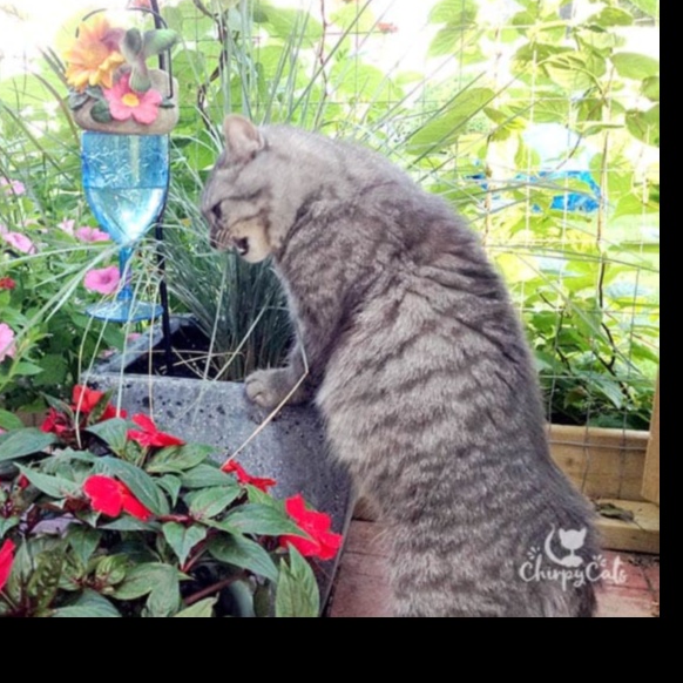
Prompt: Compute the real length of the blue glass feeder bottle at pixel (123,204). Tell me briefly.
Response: 0.152 meters or so.

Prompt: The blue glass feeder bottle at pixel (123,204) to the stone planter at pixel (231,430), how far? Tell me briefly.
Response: Roughly 0.207 meters in a straight line.

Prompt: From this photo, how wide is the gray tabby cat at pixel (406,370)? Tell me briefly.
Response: Somewhere near 0.204 meters.

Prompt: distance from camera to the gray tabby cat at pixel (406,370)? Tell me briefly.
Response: Depth: 0.860 meters.

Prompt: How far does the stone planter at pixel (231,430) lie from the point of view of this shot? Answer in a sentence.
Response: Its depth is about 0.894 meters.

